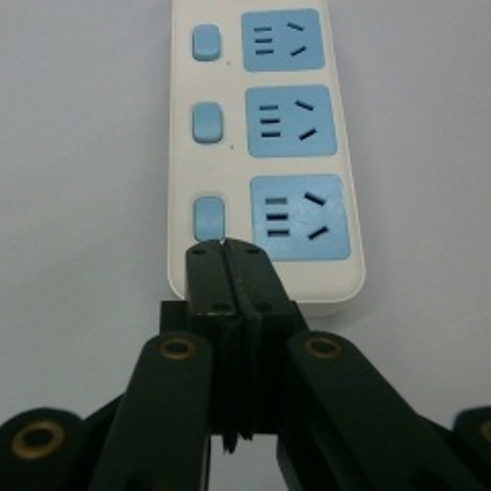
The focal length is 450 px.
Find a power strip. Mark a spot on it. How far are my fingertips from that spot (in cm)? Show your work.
Where the fingertips would meet: pixel (224, 275), depth ≈ 11.4 cm
Power strip: pixel (260, 168), depth ≈ 17.2 cm
Forward = object depth - fingertip depth = 17.2 - 11.4 = 5.8 cm
Right of the fingertips ≈ 1.9 cm
Down from the fingertips ≈ -3.7 cm
Total distance = sqrt(forward^2 + right^2 + down^2) = sqrt(5.8^2 + 1.9^2 + (-3.7)^2) = 7.1 cm
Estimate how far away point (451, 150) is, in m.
0.205
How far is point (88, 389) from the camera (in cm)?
17.6
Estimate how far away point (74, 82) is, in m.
0.231
